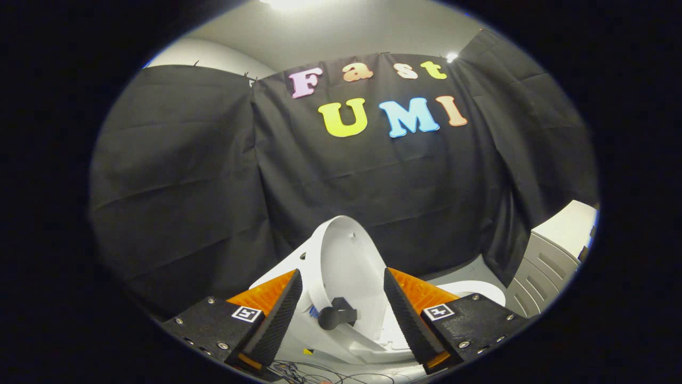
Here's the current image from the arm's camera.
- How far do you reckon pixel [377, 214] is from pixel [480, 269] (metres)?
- It's about 0.851 metres.
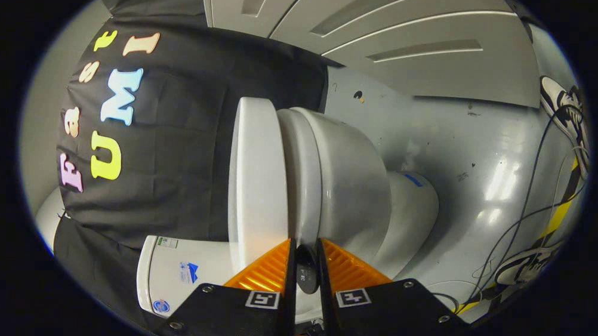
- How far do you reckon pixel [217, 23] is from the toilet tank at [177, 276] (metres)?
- It's about 0.556 metres.
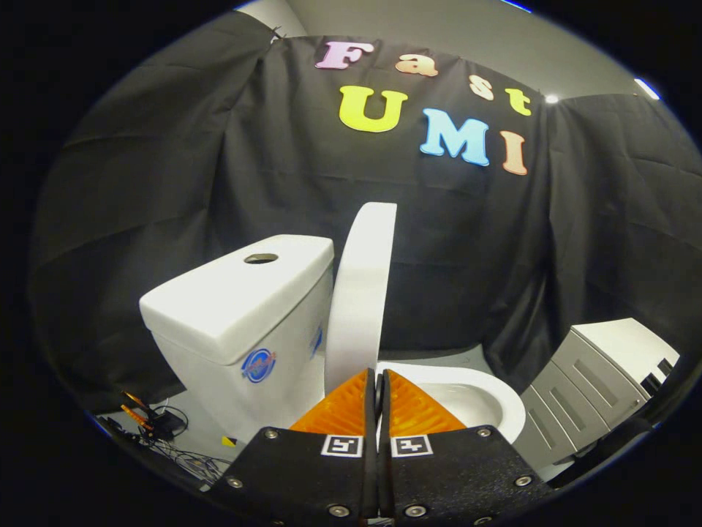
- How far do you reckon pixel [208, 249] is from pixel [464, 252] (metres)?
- It's about 1.164 metres.
